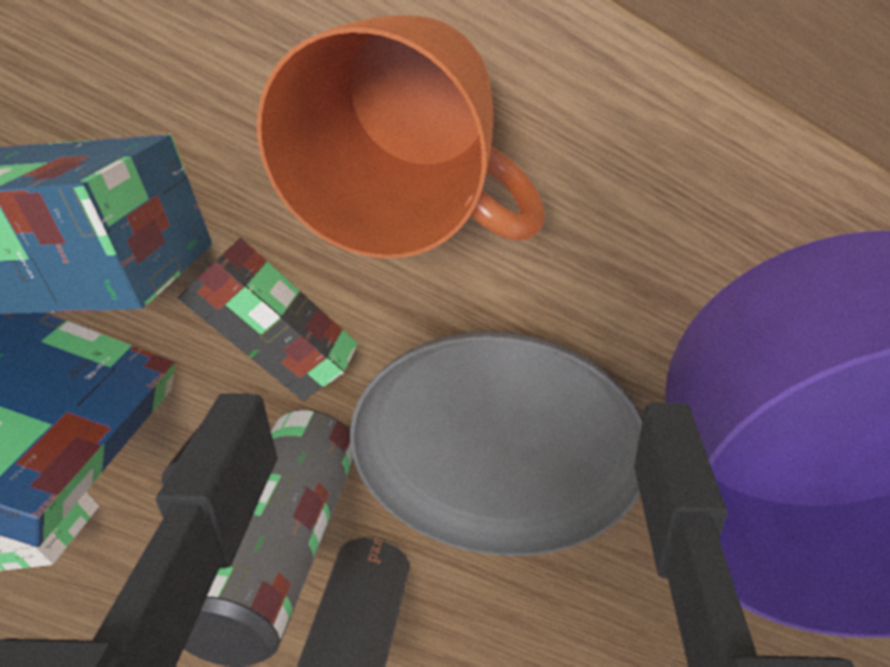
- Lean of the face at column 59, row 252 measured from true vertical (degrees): 90
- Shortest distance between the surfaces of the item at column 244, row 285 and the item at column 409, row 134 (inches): 3.5
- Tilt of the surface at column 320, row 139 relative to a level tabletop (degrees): 85
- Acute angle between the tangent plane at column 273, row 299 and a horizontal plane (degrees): 90
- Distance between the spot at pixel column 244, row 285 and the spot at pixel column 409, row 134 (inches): 4.3
